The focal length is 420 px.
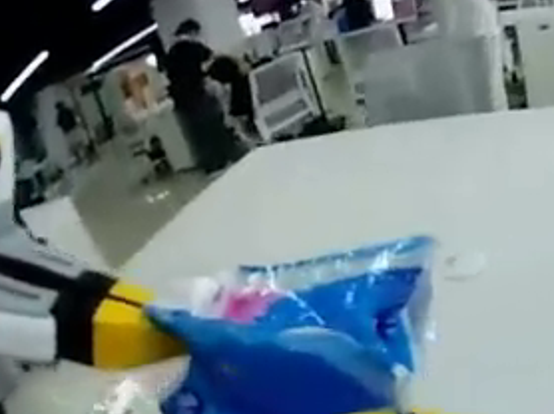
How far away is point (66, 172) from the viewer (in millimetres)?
5523

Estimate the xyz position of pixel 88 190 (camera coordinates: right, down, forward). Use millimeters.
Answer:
(-2705, -257, 5499)

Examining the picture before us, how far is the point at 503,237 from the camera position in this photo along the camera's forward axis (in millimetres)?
481

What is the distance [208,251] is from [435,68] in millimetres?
907

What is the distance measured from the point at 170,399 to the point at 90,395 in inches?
18.99

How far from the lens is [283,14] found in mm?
3500

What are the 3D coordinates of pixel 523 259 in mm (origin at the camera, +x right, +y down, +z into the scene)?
(290, 63, 432)

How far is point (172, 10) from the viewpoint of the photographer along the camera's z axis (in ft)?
17.67

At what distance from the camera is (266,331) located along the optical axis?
153 millimetres

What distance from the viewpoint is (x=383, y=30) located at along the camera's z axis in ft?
8.38

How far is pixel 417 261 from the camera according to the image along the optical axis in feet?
0.50

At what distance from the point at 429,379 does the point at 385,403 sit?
274 mm

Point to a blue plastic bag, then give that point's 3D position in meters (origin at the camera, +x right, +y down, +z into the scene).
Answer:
[293, 349], at (0.004, 0.050, 0.142)

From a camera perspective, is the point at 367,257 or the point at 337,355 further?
the point at 367,257

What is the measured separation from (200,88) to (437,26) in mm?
2286

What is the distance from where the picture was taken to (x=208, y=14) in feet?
17.73

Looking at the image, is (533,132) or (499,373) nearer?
(499,373)

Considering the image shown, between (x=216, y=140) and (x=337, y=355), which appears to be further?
(x=216, y=140)
